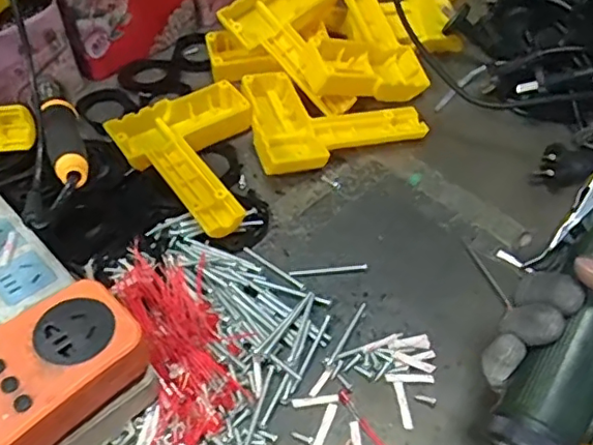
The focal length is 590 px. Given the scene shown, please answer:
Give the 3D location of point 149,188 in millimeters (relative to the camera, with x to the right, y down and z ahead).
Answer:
(-117, -27, 471)

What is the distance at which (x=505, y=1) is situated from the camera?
0.583 m

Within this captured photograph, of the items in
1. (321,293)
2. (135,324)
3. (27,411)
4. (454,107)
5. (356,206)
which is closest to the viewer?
(27,411)

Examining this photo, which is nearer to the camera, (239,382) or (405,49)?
(239,382)

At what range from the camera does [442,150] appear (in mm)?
520

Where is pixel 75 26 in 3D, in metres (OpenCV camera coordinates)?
(-0.197, -0.174, 0.528)

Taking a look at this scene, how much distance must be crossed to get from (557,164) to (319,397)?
0.275m

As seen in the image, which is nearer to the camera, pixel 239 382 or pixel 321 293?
pixel 239 382

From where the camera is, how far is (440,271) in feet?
1.429

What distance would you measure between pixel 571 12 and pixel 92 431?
1.774ft

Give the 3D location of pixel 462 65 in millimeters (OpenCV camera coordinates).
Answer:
(166, -157, 600)

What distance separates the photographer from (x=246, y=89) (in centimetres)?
52.0

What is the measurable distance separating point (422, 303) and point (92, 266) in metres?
0.232

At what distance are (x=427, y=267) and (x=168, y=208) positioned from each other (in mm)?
204

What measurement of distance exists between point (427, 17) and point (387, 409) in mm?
404

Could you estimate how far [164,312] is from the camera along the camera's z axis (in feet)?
1.240

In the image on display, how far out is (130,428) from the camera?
34.4 centimetres

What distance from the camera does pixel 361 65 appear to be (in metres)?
0.549

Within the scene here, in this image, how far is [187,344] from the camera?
0.367 metres

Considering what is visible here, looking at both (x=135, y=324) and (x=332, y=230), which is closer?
(x=135, y=324)

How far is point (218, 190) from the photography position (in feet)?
1.458

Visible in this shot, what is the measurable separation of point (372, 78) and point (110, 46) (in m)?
0.247

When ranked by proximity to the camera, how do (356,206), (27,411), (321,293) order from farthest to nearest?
(356,206), (321,293), (27,411)
